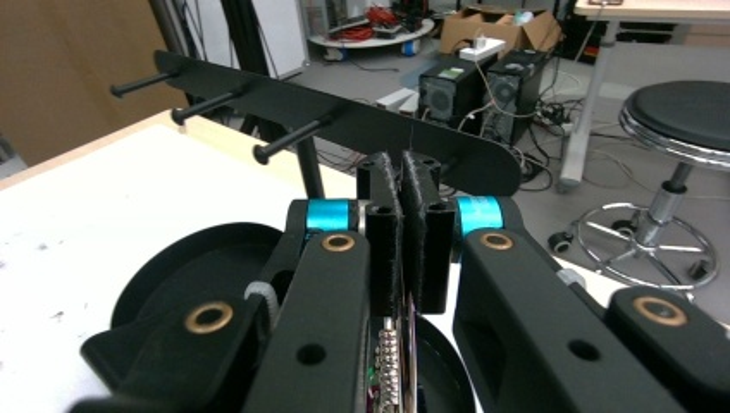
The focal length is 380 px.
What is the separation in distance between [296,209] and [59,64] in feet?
6.388

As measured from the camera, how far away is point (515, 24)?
216.2 cm

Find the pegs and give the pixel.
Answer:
[286,140]

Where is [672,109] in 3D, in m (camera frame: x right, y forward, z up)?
(0.629, 0.759, 0.198)

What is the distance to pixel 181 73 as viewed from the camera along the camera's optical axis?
0.239 meters

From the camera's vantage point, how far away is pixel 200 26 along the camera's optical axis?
1163mm

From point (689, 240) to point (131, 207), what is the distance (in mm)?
1473

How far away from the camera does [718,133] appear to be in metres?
0.676

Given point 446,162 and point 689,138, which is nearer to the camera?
point 446,162

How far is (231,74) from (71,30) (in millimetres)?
1797

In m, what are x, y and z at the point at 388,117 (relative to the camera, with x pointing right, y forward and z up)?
(0.010, 0.158, 0.037)

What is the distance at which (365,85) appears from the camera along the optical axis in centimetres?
236.3

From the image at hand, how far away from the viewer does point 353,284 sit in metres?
0.064

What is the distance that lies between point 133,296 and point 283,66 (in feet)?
7.509

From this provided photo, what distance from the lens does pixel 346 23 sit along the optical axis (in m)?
2.841

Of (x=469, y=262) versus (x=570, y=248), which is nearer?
(x=469, y=262)

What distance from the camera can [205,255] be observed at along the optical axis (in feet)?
1.196

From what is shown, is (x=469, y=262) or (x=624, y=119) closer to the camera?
(x=469, y=262)
